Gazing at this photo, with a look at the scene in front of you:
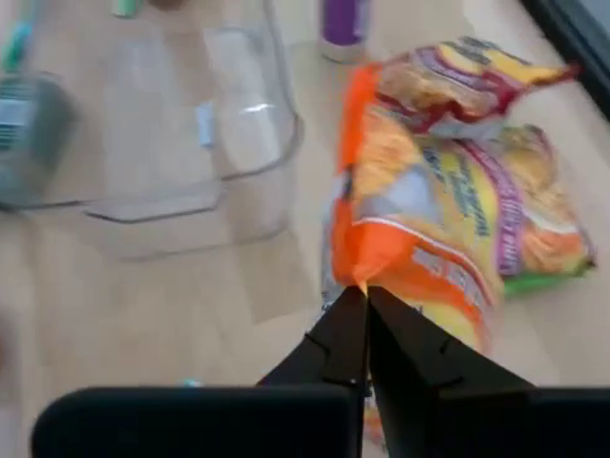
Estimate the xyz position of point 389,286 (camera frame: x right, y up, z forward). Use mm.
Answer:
(24, -16, 113)

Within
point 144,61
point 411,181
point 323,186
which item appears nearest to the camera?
point 411,181

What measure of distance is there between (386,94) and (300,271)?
0.518ft

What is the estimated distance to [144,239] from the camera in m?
0.312

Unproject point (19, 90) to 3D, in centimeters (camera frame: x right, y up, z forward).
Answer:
(-21.9, 10.6, 32.3)

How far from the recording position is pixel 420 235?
0.405 feet

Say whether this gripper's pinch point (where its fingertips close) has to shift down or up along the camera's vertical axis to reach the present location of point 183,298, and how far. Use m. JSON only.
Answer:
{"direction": "down", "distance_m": 0.030}

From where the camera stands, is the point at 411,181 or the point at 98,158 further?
the point at 98,158

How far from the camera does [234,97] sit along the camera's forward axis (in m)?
0.372

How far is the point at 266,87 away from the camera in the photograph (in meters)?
0.376

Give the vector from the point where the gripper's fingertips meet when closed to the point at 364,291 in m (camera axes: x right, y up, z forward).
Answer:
(-0.001, 0.004, -0.010)

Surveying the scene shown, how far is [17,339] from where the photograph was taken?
0.287 metres

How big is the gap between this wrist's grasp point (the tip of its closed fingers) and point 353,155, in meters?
0.048

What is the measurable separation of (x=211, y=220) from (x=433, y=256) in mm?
227

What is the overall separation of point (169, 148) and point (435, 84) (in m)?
0.221

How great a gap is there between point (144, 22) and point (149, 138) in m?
0.143

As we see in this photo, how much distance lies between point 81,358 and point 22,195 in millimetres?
129

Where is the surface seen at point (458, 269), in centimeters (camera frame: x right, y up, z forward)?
(5.2, -1.3, 13.5)

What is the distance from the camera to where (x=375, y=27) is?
0.407 metres

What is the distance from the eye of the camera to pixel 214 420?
0.115 ft

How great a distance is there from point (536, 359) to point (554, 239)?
0.083m

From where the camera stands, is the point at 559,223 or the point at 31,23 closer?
the point at 559,223

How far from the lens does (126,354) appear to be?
0.922 ft

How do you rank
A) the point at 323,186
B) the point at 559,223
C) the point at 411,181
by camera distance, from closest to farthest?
the point at 411,181, the point at 559,223, the point at 323,186

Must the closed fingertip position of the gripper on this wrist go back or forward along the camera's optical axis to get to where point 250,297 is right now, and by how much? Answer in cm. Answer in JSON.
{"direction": "forward", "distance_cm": 18.7}

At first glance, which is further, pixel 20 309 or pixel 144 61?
pixel 144 61

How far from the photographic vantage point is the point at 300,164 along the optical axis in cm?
34.1
